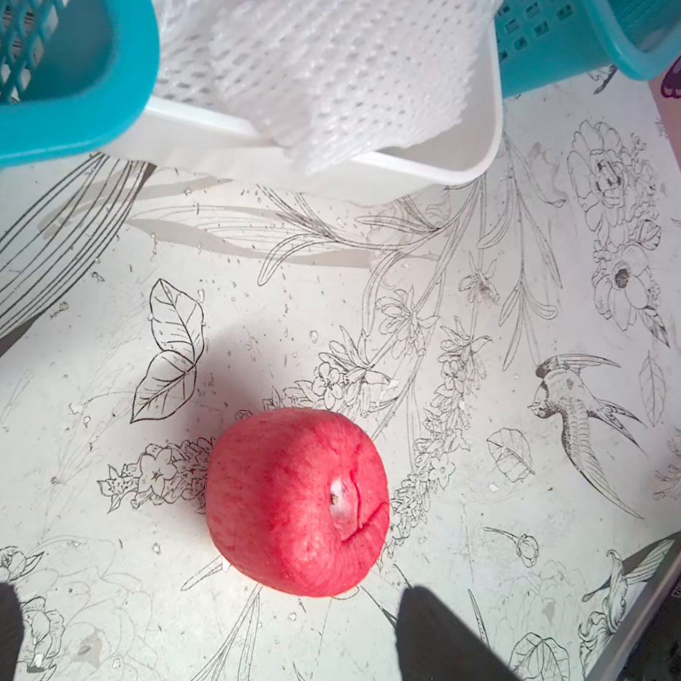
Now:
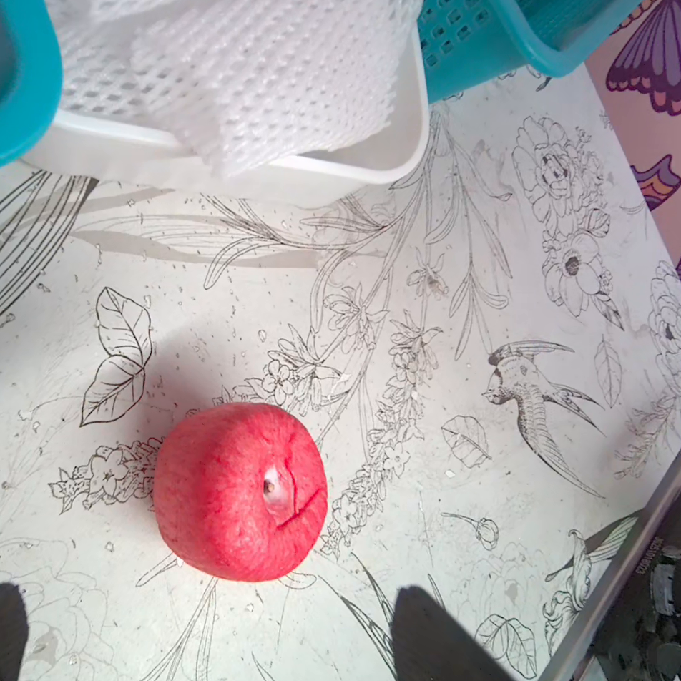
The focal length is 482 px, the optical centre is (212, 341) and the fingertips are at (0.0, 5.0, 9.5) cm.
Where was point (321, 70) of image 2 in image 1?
[407, 62]
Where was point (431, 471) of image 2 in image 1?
[475, 483]
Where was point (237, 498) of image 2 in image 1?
[306, 511]
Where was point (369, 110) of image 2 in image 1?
[446, 106]
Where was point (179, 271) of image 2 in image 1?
[233, 265]
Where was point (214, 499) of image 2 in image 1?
[282, 511]
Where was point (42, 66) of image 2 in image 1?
[140, 43]
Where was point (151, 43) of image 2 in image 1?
[234, 26]
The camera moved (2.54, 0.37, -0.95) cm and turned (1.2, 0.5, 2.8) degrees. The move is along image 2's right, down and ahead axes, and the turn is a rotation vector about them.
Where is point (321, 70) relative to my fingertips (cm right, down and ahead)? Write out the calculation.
In image 1: (407, 62)
Lens distortion: small
Without the rotation = (407, 62) rotated by (-1.2, -0.5, -2.8) degrees = (386, 67)
Shift in x = 386 - 321 = 65 px
Pixels from centre = 386 - 212 = 174 px
Depth = (focal length * move right - pixels from centre * move ahead) / shift = (482 * 2.54 - 174 * (-0.95)) / 65 = (1224.28 - (-165.3)) / 65 = 1389.58 / 65 = 21.4 cm
Right of the camera ~ 4.8 cm
Down from the camera ~ -11.3 cm
Offset = (right, down, depth) - fingertips = (4.8, -11.3, 21.4) - (0.0, 5.0, 9.5) = (4.8, -16.3, 11.9) cm
If I closed now, would that point be between the fingertips? no
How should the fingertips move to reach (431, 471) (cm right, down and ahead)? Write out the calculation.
In image 1: (475, 483)
Lens distortion: small
Without the rotation = (475, 483) rotated by (-1.2, -0.5, -2.8) degrees = (478, 480)
Shift in x = 478 - 431 = 47 px
Pixels from centre = 478 - 212 = 266 px
Depth = (focal length * move right - pixels from centre * move ahead) / shift = (482 * 2.54 - 266 * (-0.95)) / 47 = (1224.28 - (-252.7)) / 47 = 1476.98 / 47 = 31.4 cm
Right of the camera ~ 14.3 cm
Down from the camera ~ 7.9 cm
Offset = (right, down, depth) - fingertips = (14.3, 7.9, 31.4) - (0.0, 5.0, 9.5) = (14.3, 2.9, 21.9) cm
If I closed now, would that point be between the fingertips? no
